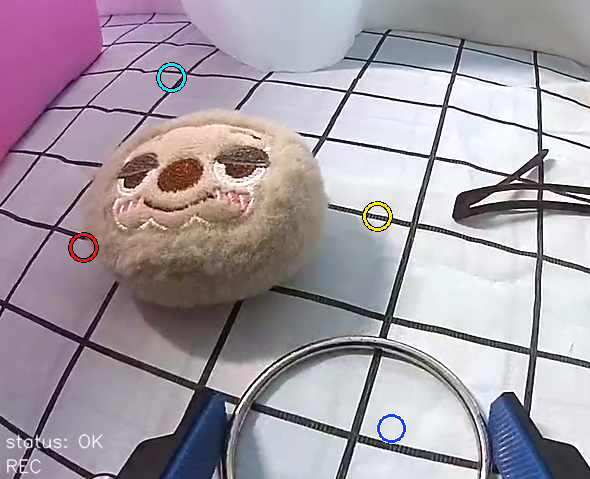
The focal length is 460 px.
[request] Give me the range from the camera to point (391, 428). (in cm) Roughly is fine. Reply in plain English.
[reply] Relative to the camera, point (391, 428) sits at a depth of 12 centimeters.
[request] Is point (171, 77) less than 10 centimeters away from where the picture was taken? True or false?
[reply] false
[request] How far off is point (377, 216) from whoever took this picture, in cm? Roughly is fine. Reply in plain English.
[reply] Relative to the camera, point (377, 216) sits at a depth of 16 centimeters.
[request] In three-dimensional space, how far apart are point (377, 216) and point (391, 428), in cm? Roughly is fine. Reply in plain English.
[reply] Point (391, 428) lies at a distance from point (377, 216) of about 8 centimeters.
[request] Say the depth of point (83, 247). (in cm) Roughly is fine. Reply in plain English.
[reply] In camera coordinates, point (83, 247) has a depth of 17 centimeters.
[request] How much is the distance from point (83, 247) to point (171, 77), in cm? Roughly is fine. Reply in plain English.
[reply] The vector from point (83, 247) to point (171, 77) has a length of 12 centimeters.
